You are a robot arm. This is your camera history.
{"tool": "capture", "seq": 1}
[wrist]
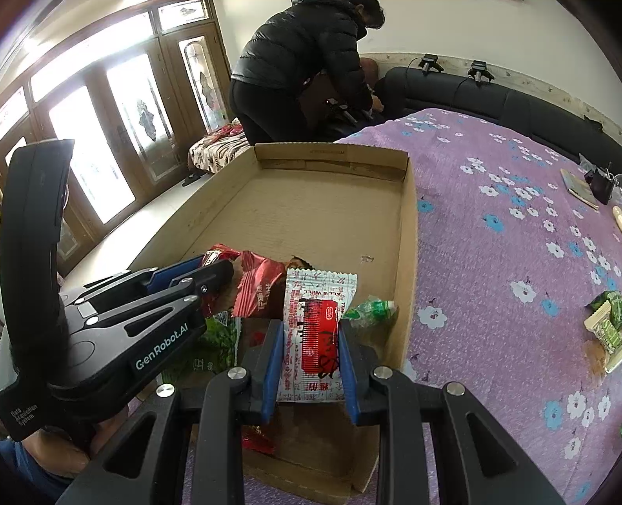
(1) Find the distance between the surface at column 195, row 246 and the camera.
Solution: From the viewpoint of this photo, the surface at column 195, row 246 is 22.1 cm away.
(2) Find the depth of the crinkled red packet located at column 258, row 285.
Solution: The depth at the crinkled red packet located at column 258, row 285 is 13.0 cm.
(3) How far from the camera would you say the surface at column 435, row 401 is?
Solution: From the look of it, the surface at column 435, row 401 is 6.1 cm from the camera.
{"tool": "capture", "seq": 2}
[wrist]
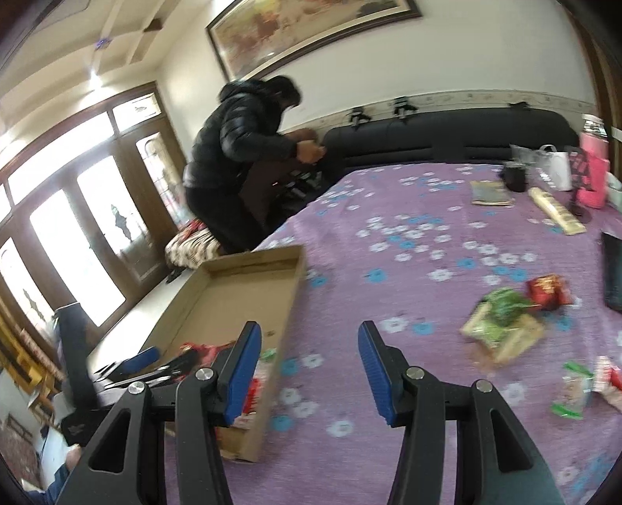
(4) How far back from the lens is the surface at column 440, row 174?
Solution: From the look of it, the surface at column 440, row 174 is 53.7 cm from the camera.
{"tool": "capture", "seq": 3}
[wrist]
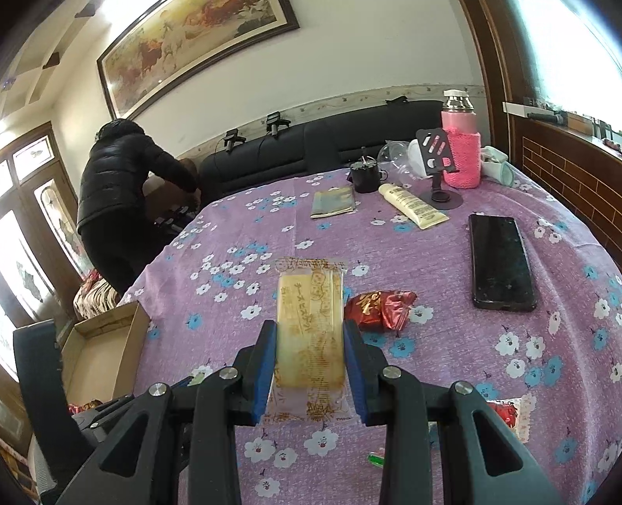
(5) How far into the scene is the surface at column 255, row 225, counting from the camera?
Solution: The surface at column 255, row 225 appears at a camera distance of 47.9 cm.
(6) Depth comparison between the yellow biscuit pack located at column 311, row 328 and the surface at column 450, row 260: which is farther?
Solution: Of the two, the yellow biscuit pack located at column 311, row 328 and the surface at column 450, row 260, the farther is the surface at column 450, row 260.
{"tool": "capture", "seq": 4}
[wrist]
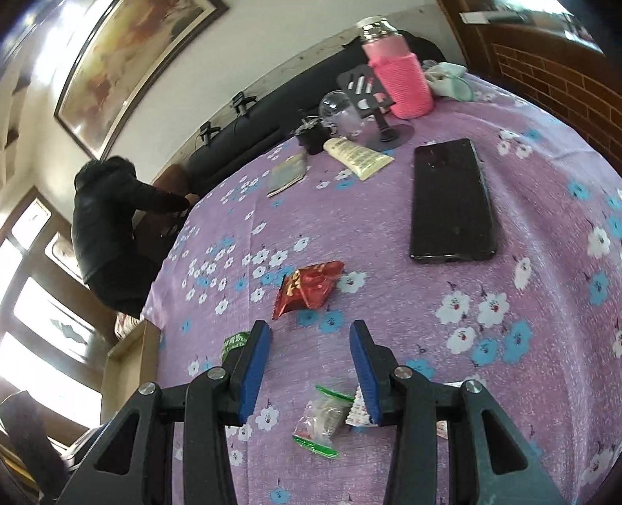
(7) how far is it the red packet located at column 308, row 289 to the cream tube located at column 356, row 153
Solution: A string stretched from the red packet located at column 308, row 289 to the cream tube located at column 356, row 153 would measure 21.5 cm.
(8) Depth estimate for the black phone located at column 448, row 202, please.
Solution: In this image, the depth of the black phone located at column 448, row 202 is roughly 19.0 cm.
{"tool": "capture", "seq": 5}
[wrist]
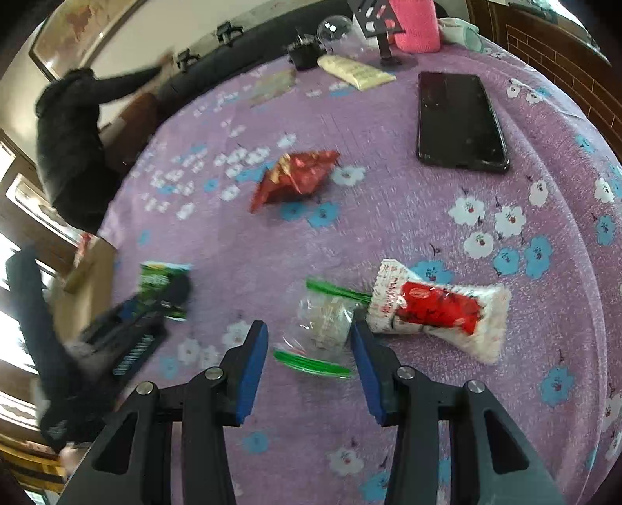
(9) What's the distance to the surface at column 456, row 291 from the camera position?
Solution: The surface at column 456, row 291 lies at roughly 10.1 cm from the camera.
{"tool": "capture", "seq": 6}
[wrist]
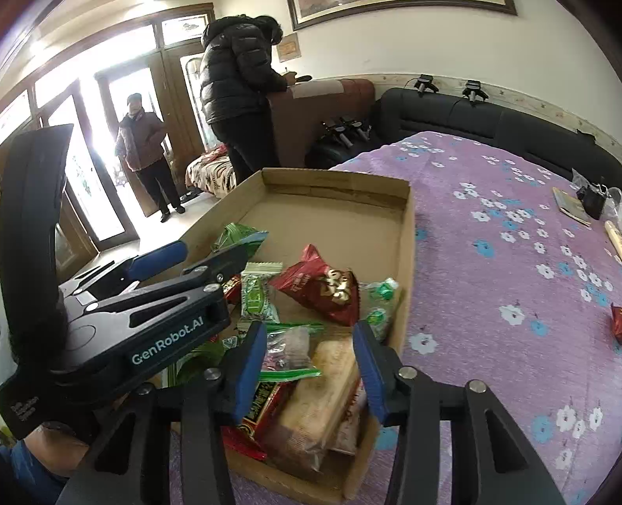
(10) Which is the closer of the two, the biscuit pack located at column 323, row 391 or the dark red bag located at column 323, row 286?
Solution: Of the biscuit pack located at column 323, row 391 and the dark red bag located at column 323, row 286, the lower depth value goes to the biscuit pack.
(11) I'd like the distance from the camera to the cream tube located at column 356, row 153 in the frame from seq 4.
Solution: Seen from the camera, the cream tube located at column 356, row 153 in the frame from seq 4 lies at a depth of 31.7 cm.
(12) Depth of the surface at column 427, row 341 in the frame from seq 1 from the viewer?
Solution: From the look of it, the surface at column 427, row 341 in the frame from seq 1 is 13.4 cm from the camera.
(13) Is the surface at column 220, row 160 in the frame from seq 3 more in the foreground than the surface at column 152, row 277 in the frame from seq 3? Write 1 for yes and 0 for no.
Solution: 0
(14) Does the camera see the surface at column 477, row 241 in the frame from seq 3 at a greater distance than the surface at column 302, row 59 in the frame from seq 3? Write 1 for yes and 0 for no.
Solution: 0
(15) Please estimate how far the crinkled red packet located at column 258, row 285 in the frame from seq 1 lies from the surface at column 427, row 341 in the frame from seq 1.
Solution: The crinkled red packet located at column 258, row 285 in the frame from seq 1 and the surface at column 427, row 341 in the frame from seq 1 sit about 11.1 cm from each other.
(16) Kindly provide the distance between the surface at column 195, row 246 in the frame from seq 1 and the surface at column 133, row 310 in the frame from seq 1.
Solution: The Euclidean distance from the surface at column 195, row 246 in the frame from seq 1 to the surface at column 133, row 310 in the frame from seq 1 measures 14.1 cm.
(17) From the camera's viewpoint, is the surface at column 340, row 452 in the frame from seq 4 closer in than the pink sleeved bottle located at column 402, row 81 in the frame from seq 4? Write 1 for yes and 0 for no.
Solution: 1
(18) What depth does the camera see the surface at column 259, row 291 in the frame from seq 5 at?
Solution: The distance from the camera to the surface at column 259, row 291 in the frame from seq 5 is 16.4 cm.
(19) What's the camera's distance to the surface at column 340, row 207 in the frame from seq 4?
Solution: In camera coordinates, the surface at column 340, row 207 in the frame from seq 4 has a depth of 29.1 cm.
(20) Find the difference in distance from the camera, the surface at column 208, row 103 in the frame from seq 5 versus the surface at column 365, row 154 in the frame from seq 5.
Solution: The front-to-back separation from the surface at column 365, row 154 in the frame from seq 5 back to the surface at column 208, row 103 in the frame from seq 5 is 28.0 cm.
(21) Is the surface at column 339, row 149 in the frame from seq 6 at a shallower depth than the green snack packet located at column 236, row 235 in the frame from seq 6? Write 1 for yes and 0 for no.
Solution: 0
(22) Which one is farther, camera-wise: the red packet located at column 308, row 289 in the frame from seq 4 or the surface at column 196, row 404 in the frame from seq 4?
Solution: Of the red packet located at column 308, row 289 in the frame from seq 4 and the surface at column 196, row 404 in the frame from seq 4, the more distant from the viewpoint is the red packet located at column 308, row 289 in the frame from seq 4.
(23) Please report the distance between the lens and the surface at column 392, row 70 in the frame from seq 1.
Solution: The depth of the surface at column 392, row 70 in the frame from seq 1 is 121.9 cm.
